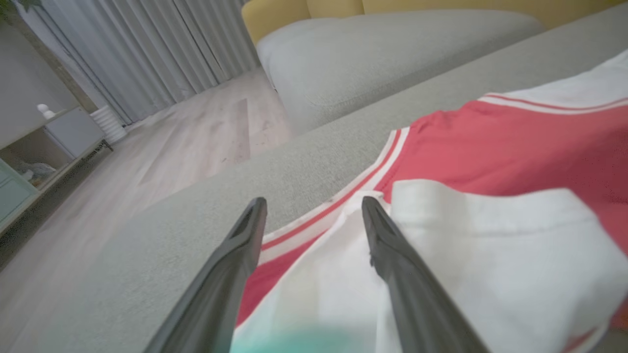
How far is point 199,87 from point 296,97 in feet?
10.082

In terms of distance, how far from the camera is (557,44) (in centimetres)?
25.0

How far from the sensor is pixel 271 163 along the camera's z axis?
0.275 meters

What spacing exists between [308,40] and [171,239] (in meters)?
0.967

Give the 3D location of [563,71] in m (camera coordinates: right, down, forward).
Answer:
(0.225, -0.103, 0.201)

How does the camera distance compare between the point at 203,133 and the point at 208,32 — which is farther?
the point at 208,32

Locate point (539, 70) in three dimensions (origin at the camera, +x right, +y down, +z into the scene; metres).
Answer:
(0.217, -0.112, 0.219)

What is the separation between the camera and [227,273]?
7.2cm

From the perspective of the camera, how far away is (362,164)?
0.663 feet

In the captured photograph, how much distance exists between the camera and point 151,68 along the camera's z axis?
285.0cm

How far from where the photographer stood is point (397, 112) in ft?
0.843

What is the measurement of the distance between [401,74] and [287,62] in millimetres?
524

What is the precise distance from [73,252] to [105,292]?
4.136 feet

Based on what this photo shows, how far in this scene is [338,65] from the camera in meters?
0.555

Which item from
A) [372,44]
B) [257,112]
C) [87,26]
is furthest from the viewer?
[87,26]

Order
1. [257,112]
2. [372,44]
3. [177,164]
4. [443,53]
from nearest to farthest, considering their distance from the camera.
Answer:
[443,53] < [372,44] < [177,164] < [257,112]

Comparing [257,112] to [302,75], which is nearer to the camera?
[302,75]

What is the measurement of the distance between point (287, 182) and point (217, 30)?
133.68 inches

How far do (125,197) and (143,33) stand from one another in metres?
2.434

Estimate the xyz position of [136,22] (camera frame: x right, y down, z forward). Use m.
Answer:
(-1.994, -1.855, 2.580)

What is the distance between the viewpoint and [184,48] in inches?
111.54

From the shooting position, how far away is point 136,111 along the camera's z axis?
303.9 centimetres

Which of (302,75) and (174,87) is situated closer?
(302,75)
